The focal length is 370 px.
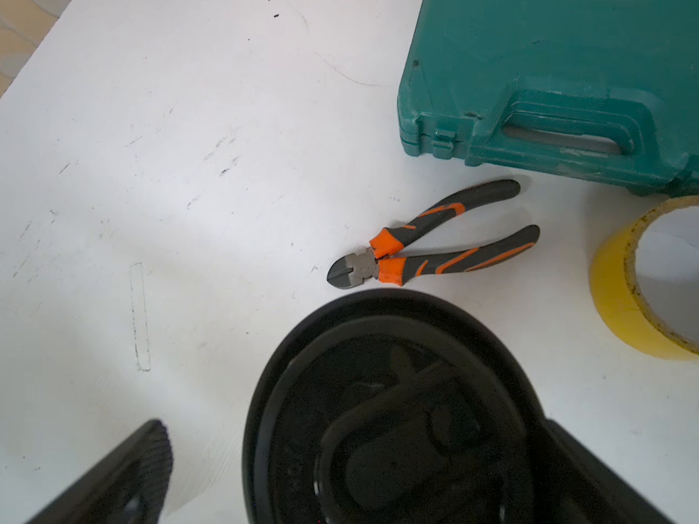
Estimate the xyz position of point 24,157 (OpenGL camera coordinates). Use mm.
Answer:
(-353, 106, -387)

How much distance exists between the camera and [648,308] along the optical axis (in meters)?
0.212

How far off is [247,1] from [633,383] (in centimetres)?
47.2

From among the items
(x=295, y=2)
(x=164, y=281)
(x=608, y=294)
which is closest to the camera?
(x=608, y=294)

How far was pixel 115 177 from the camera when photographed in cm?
35.9

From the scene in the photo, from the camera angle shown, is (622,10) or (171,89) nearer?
(622,10)

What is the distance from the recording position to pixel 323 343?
0.104m

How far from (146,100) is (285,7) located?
0.174 metres

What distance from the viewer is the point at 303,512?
9.8 cm

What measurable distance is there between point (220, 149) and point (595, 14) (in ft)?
1.040

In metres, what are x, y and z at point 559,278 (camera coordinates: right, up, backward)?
(0.152, -0.010, -0.268)

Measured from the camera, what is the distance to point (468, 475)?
9.3 centimetres

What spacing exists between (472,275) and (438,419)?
0.196 meters

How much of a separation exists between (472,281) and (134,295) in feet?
0.943

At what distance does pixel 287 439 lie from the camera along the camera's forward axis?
10.3 centimetres

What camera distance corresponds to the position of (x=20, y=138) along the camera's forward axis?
39.5 cm

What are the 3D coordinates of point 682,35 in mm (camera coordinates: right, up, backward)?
(220, 140, -233)

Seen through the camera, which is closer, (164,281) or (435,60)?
(435,60)

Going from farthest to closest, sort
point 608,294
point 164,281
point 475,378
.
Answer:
point 164,281 > point 608,294 > point 475,378

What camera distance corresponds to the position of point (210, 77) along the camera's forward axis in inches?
14.43

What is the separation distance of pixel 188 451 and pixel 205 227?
0.554ft

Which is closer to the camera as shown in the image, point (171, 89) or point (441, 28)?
point (441, 28)

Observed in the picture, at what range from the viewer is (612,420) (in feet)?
0.806
